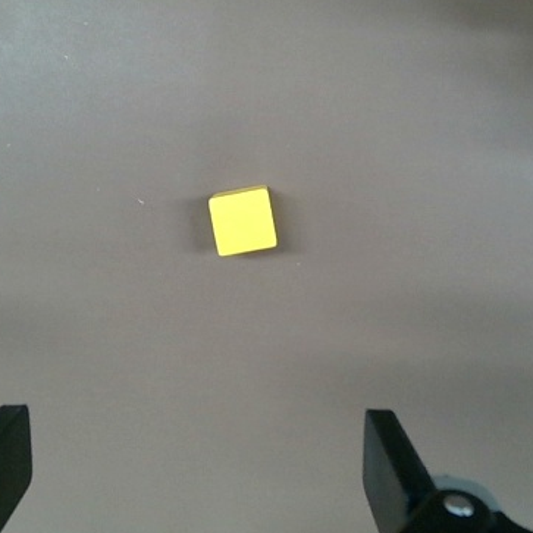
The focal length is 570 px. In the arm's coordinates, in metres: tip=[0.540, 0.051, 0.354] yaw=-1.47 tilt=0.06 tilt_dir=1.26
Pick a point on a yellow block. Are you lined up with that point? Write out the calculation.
Yellow block: at (241, 213)
Where the gripper would land: (242, 253)
Error right in the image ≈ -0.001 m
Error up in the image ≈ 0.033 m
Image right, in the arm's axes = (cos(yaw), sin(yaw)) = (cos(-1.47), sin(-1.47)) = (0.101, -0.995)
Image up, in the arm's axes = (-sin(yaw), cos(yaw)) = (0.995, 0.101)
Move = error right × image right + error up × image up = -0.001 × (0.101, -0.995) + 0.033 × (0.995, 0.101) = (0.033, 0.004) m
Goal = tip + move = (0.540, 0.051) + (0.033, 0.004) = (0.573, 0.055) m
Distance to move = √(0.033² + 0.004²) = 0.033 m
Lined up (within 0.02 m)? 0.033 ≥ 0.02, so no
